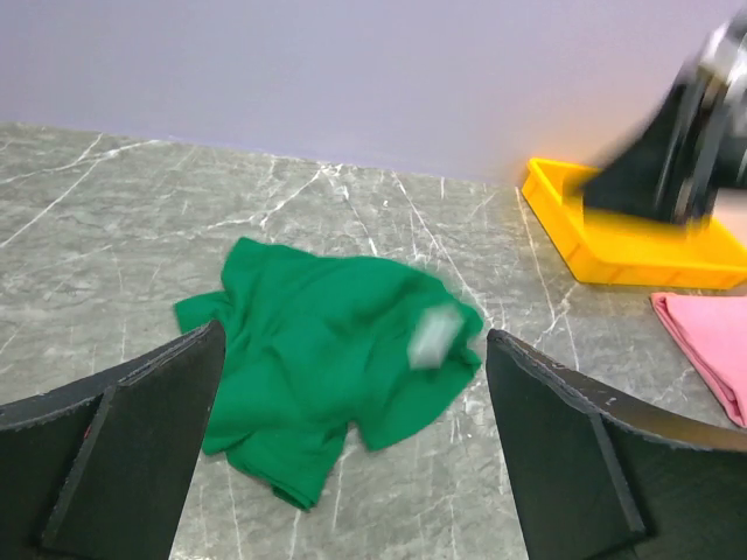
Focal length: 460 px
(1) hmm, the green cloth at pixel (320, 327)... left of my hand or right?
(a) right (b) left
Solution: b
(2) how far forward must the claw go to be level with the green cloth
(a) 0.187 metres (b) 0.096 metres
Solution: a
